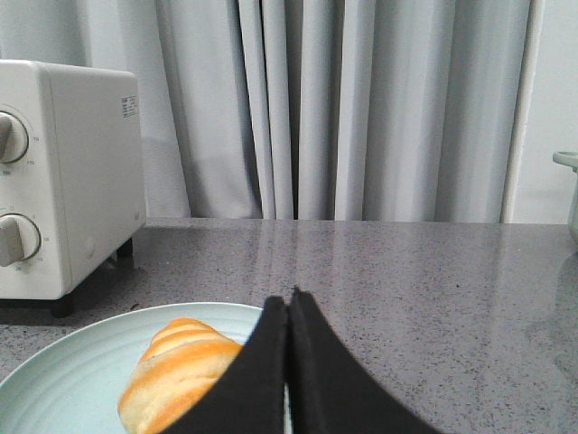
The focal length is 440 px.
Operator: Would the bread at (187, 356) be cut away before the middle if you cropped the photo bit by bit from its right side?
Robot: No
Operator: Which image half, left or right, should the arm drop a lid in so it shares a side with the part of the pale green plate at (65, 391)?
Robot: Left
